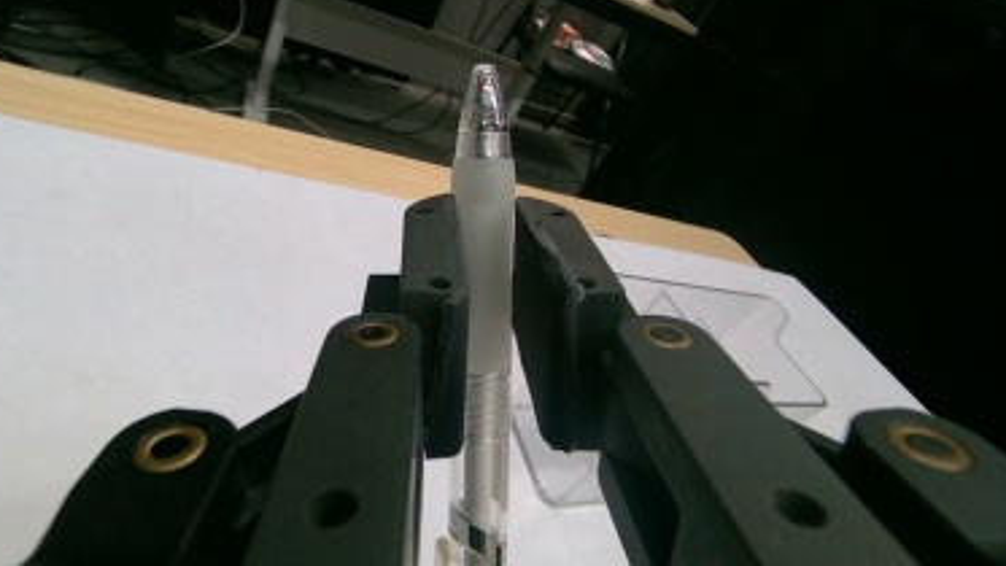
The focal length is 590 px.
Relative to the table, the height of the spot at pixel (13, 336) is 0.0cm.
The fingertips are 16.3cm off the table.
